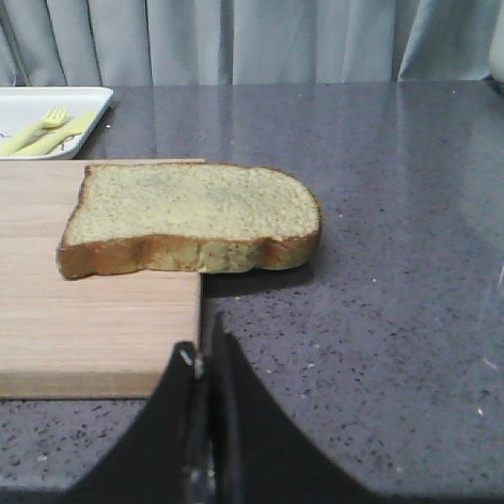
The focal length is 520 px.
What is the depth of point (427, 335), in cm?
24.4
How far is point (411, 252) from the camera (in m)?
0.314
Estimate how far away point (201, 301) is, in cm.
27.4
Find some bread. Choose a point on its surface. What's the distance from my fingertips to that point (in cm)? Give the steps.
Where the fingertips would meet: pixel (211, 379), depth: about 11.7 cm
Bread: pixel (191, 218), depth: about 28.4 cm
Ahead = object depth - fingertip depth = 28.4 - 11.7 = 16.7 cm
Right of the fingertips: about -0.6 cm
Down from the fingertips: about -4.1 cm
Distance = sqrt(ahead^2 + right^2 + down^2) = sqrt(16.7^2 + (-0.6)^2 + (-4.1)^2) = 17.2 cm
